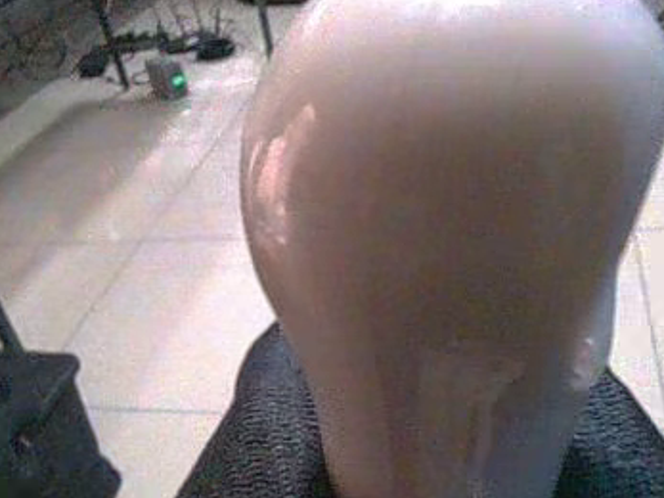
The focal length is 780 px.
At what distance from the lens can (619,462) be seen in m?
0.063

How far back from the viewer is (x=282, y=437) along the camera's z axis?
0.218ft

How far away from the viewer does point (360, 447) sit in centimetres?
5.9

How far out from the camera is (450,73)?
57 mm

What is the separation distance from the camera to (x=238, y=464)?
6.5 cm

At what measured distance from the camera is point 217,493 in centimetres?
6.4

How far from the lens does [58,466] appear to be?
3.050 ft

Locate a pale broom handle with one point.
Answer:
(462, 221)

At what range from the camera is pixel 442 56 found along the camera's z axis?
0.057 meters
